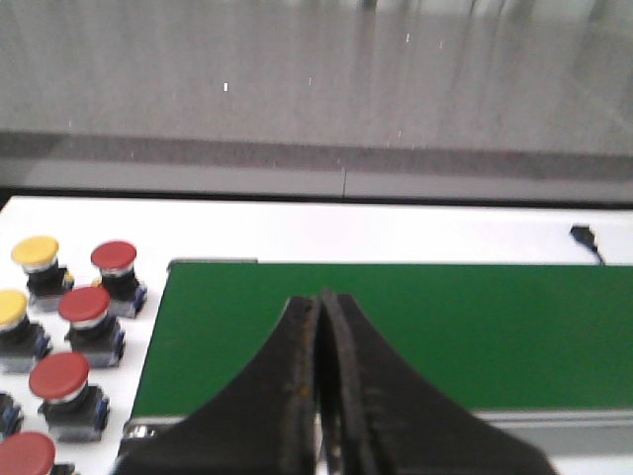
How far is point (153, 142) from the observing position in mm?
566

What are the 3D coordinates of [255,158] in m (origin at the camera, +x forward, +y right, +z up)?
(0.586, -0.075, 0.068)

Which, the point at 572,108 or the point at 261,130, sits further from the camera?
the point at 572,108

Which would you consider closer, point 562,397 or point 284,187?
point 562,397

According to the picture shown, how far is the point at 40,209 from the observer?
591 mm

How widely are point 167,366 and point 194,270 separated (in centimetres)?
9.7

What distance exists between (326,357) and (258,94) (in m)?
0.60

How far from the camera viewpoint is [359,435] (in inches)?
2.63

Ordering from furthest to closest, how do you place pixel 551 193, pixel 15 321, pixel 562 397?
1. pixel 551 193
2. pixel 15 321
3. pixel 562 397

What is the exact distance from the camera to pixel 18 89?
24.98 inches

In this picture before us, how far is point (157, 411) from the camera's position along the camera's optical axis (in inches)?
12.81

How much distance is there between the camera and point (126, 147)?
57.2cm

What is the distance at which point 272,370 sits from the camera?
0.267ft

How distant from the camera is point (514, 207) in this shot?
0.65 metres

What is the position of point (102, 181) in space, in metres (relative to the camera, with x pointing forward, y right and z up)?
(0.609, -0.268, 0.042)

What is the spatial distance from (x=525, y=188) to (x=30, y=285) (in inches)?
22.52

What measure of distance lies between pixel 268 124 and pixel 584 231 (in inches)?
16.15

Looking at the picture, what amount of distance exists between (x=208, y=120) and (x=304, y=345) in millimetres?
542

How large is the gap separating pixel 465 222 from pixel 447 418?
581mm

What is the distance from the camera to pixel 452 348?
1.245 ft

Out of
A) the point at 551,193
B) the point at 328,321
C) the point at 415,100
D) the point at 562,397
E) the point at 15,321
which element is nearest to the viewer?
the point at 328,321

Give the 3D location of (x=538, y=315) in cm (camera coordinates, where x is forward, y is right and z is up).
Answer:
(41.1, 18.6, -8.4)

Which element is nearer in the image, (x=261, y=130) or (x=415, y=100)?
(x=261, y=130)
